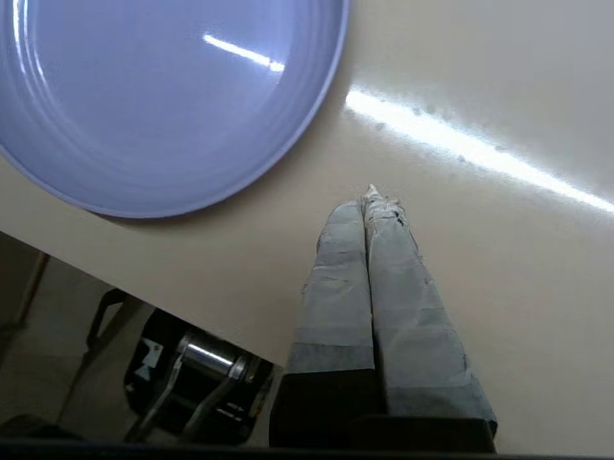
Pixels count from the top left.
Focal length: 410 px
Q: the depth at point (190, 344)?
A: ~964 millimeters
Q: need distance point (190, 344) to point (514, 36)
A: ~927 millimeters
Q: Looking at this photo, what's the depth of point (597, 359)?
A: ~196 millimeters
